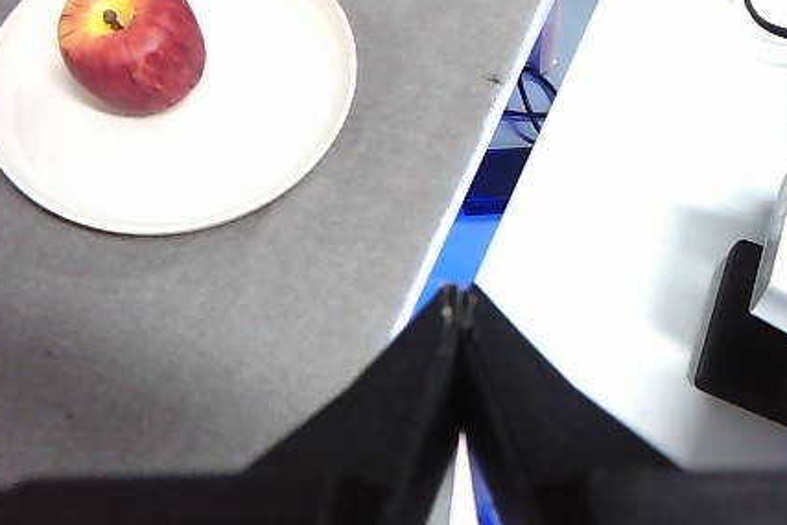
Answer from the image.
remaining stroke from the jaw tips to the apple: 32 cm
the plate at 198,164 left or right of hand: Left
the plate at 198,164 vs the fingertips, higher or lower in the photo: Higher
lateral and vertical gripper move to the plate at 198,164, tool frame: Left 14 cm and down 10 cm
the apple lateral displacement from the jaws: Left 17 cm
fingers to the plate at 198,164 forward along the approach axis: 31 cm
